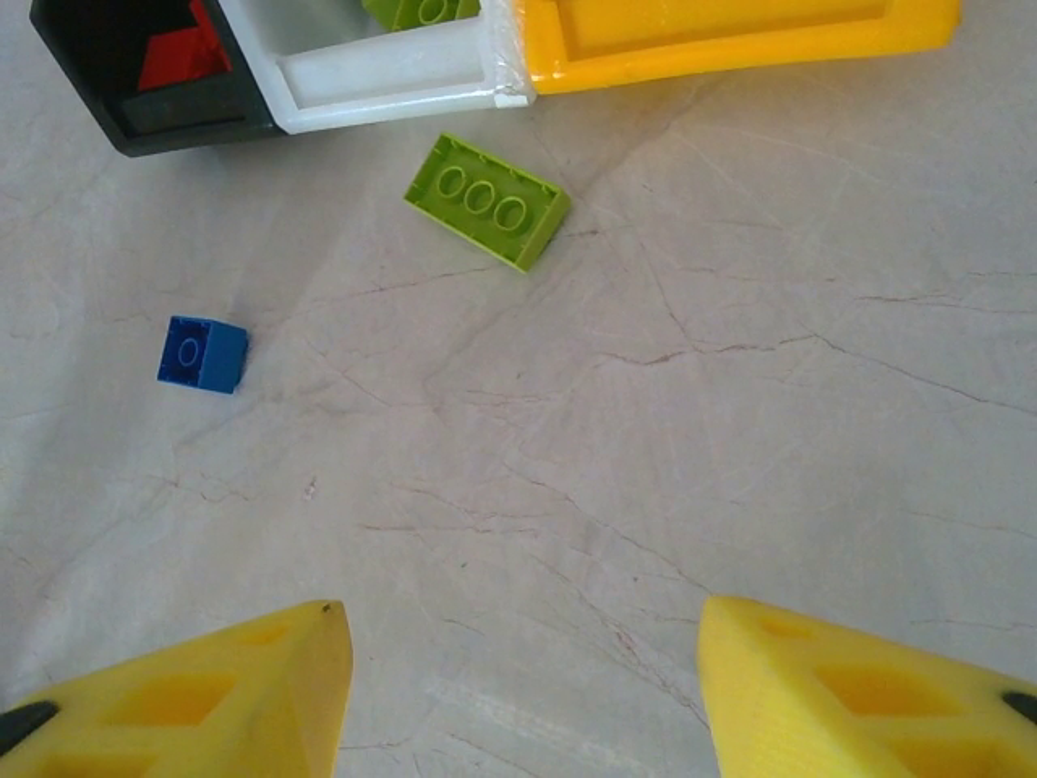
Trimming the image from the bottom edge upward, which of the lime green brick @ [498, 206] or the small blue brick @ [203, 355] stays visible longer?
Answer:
the lime green brick
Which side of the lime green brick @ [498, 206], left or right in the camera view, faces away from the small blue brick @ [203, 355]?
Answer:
right
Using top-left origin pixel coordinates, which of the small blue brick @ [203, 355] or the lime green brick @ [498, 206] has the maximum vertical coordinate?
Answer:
the small blue brick
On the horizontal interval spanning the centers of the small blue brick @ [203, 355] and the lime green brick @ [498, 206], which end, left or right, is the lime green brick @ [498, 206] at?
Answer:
right
